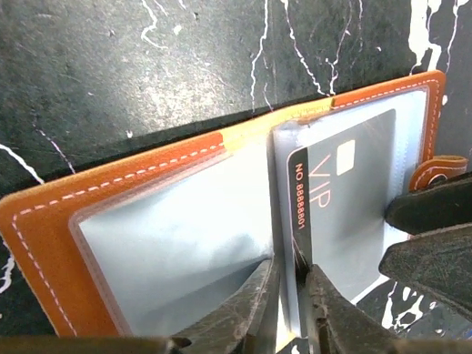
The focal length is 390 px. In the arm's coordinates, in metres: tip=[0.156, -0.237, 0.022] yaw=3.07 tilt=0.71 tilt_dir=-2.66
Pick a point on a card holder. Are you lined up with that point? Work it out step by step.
Card holder: pixel (46, 216)
Where the gripper would land if it went straight down: (289, 268)
Offset right in the image ≈ -0.069 m
Offset up in the image ≈ 0.044 m
Image right, in the arm's axes = (cos(yaw), sin(yaw)) = (cos(3.07), sin(3.07)) = (-0.997, 0.072)
Image up, in the arm's axes = (-sin(yaw), cos(yaw)) = (-0.072, -0.997)
Move = offset right × image right + offset up × image up = -0.069 × (-0.997, 0.072) + 0.044 × (-0.072, -0.997) = (0.066, -0.049) m
Goal = tip + move = (0.156, -0.237) + (0.066, -0.049) = (0.222, -0.286) m
Distance to move = √(0.066² + (-0.049)²) = 0.082 m
Lined up (within 0.02 m)? 0.082 ≥ 0.02, so no
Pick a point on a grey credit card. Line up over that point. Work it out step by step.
Grey credit card: pixel (341, 167)
Where the gripper would land if it went straight down: (289, 268)
Offset right in the image ≈ 0.023 m
Offset up in the image ≈ 0.036 m
Image right, in the arm's axes = (cos(yaw), sin(yaw)) = (cos(3.07), sin(3.07)) = (-0.997, 0.072)
Image up, in the arm's axes = (-sin(yaw), cos(yaw)) = (-0.072, -0.997)
Move = offset right × image right + offset up × image up = 0.023 × (-0.997, 0.072) + 0.036 × (-0.072, -0.997) = (-0.026, -0.034) m
Goal = tip + move = (0.156, -0.237) + (-0.026, -0.034) = (0.130, -0.271) m
Distance to move = √((-0.026)² + (-0.034)²) = 0.043 m
Lined up before moving (within 0.02 m)? 0.043 ≥ 0.02, so no
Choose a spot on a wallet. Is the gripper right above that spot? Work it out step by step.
Wallet: pixel (140, 237)
Where the gripper would land if it went straight down: (289, 268)
Offset right in the image ≈ -0.049 m
Offset up in the image ≈ 0.032 m
Image right, in the arm's axes = (cos(yaw), sin(yaw)) = (cos(3.07), sin(3.07)) = (-0.997, 0.072)
Image up, in the arm's axes = (-sin(yaw), cos(yaw)) = (-0.072, -0.997)
Move = offset right × image right + offset up × image up = -0.049 × (-0.997, 0.072) + 0.032 × (-0.072, -0.997) = (0.047, -0.035) m
Goal = tip + move = (0.156, -0.237) + (0.047, -0.035) = (0.203, -0.272) m
Distance to move = √(0.047² + (-0.035)²) = 0.059 m
Lined up (within 0.02 m)? 0.059 ≥ 0.02, so no
